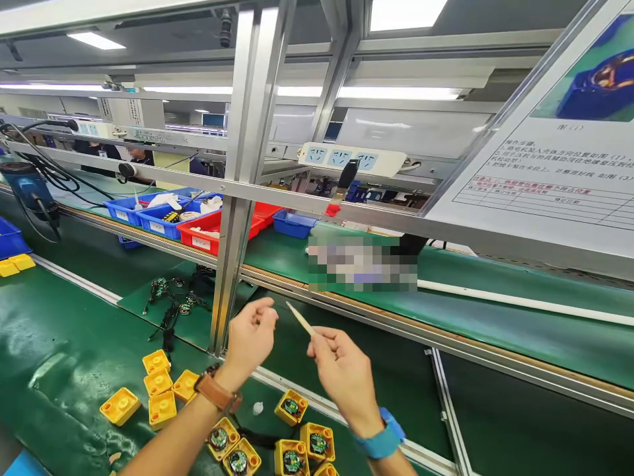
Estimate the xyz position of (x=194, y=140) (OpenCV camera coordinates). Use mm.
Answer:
(-289, -319, 443)

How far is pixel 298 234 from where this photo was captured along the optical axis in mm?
608

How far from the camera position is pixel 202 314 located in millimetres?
677

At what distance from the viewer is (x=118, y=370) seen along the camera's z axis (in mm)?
461

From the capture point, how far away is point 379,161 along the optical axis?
1.328 ft

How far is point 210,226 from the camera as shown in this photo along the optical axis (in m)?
0.416

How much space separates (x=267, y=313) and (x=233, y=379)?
0.399 feet

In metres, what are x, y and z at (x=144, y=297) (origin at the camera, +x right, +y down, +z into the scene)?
(-0.684, 0.324, 0.669)

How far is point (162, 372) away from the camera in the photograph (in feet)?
1.529

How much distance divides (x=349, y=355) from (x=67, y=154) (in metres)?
0.677

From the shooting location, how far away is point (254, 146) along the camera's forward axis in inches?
9.69

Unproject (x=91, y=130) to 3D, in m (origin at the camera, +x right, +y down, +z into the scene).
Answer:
(-0.617, -0.408, 0.418)

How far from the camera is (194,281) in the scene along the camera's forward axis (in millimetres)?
830

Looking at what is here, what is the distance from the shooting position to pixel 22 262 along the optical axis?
1.985 ft
